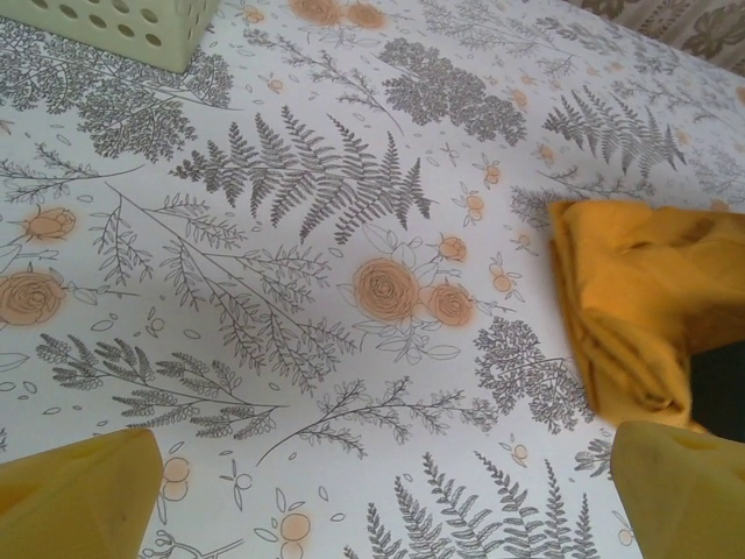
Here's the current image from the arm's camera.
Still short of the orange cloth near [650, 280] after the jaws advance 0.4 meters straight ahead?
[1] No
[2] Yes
1
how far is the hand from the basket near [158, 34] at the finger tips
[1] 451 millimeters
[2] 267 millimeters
2
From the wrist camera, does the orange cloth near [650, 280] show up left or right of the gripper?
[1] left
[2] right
2
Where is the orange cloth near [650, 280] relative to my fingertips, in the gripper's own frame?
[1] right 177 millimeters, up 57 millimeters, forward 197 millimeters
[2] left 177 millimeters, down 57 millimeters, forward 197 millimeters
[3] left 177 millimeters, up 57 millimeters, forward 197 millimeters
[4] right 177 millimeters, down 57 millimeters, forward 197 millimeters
4
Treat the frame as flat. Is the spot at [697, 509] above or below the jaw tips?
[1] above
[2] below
2
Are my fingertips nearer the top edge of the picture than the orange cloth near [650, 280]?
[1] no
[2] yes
1
